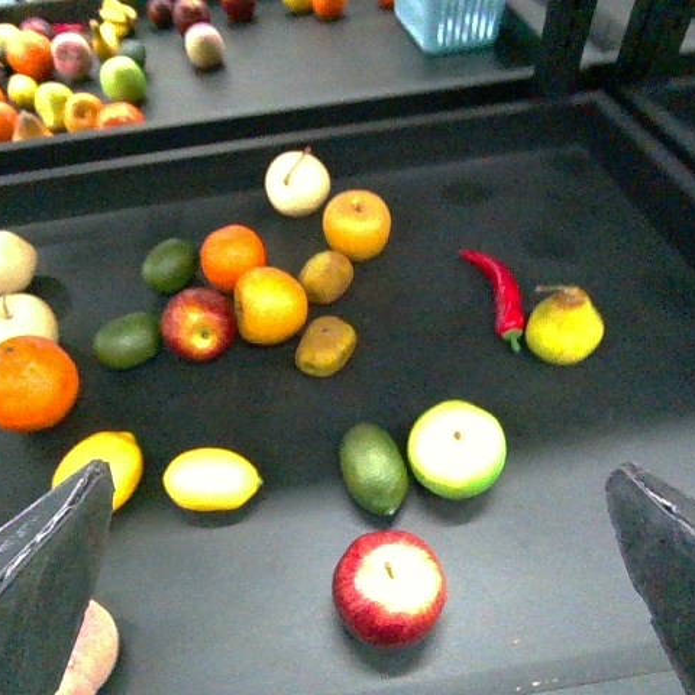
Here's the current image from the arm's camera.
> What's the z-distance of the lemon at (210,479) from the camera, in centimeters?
Seen from the camera, the lemon at (210,479) lies at a depth of 49 centimeters.
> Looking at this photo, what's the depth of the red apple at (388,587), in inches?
The depth of the red apple at (388,587) is 16 inches.
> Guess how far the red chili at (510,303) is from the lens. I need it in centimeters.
The depth of the red chili at (510,303) is 64 centimeters.
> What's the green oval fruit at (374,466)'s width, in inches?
For the green oval fruit at (374,466), the width is 2 inches.
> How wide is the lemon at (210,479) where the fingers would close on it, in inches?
To grasp the lemon at (210,479), the gripper must open about 2 inches.
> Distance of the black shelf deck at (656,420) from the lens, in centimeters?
In camera coordinates, the black shelf deck at (656,420) has a depth of 56 centimeters.
